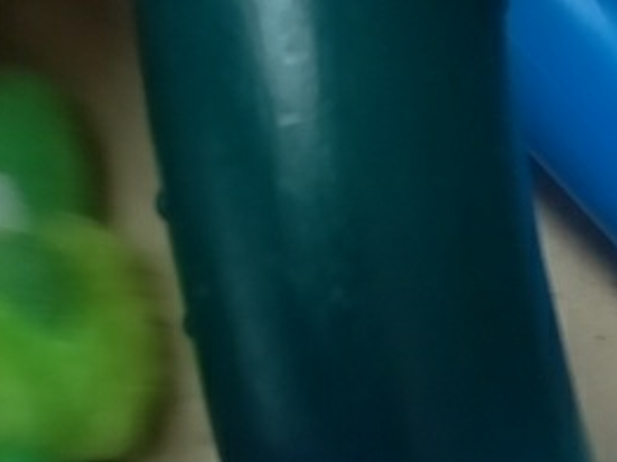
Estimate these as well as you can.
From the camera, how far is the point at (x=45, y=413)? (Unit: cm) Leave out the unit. 11.2
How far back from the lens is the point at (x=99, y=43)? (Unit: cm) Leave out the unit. 14.9
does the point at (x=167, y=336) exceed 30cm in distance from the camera No
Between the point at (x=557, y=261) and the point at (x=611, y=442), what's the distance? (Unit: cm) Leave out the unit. 3.2
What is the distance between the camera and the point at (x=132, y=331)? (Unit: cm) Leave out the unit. 12.1
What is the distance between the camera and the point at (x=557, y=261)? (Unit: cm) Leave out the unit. 12.8
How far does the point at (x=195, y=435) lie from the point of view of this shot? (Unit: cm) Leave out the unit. 13.4
